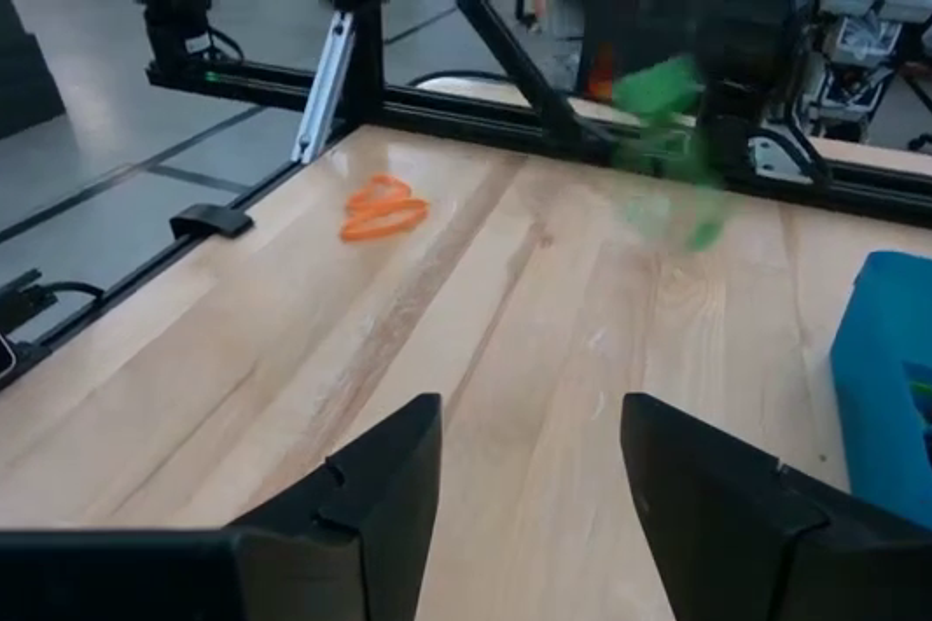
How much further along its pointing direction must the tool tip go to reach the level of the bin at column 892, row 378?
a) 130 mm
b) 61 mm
a

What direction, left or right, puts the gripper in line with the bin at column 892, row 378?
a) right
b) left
a

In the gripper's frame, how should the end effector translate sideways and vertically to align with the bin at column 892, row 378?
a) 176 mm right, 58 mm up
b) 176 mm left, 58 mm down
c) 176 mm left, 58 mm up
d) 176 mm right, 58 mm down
d

